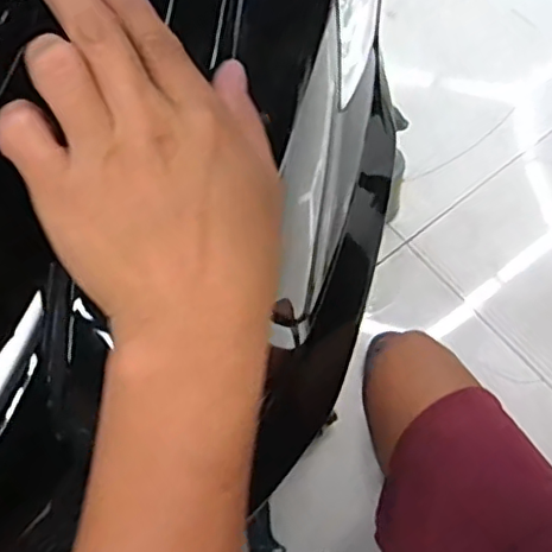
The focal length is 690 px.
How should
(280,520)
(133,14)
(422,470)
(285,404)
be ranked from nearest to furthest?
1. (133,14)
2. (422,470)
3. (285,404)
4. (280,520)

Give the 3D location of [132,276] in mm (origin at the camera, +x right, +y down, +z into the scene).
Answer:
(-53, 0, 261)

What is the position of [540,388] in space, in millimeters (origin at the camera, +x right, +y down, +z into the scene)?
(455, 194, 1170)

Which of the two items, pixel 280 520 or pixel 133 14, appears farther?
pixel 280 520

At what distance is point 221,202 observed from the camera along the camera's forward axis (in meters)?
0.265

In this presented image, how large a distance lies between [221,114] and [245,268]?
6.1 centimetres

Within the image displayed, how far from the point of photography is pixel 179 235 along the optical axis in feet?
0.849

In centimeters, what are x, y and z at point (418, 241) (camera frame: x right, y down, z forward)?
(26.8, -6.5, 129.1)

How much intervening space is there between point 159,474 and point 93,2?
17.6 cm

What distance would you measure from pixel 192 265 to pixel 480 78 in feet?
4.667

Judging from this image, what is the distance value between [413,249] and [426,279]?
6.3 cm

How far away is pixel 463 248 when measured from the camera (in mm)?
1279

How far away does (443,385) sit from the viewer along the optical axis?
2.236ft

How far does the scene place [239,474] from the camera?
0.869 feet

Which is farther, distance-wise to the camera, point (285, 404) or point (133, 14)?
point (285, 404)

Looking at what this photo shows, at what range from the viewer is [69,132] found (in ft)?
0.833

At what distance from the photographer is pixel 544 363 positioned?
1.179 meters

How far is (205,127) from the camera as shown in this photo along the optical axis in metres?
0.263

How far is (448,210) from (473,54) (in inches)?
17.23

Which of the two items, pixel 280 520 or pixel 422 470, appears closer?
pixel 422 470

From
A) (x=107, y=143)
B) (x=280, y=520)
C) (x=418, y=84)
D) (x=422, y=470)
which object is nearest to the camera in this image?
(x=107, y=143)

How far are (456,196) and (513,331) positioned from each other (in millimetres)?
270

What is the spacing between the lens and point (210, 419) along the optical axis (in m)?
0.253
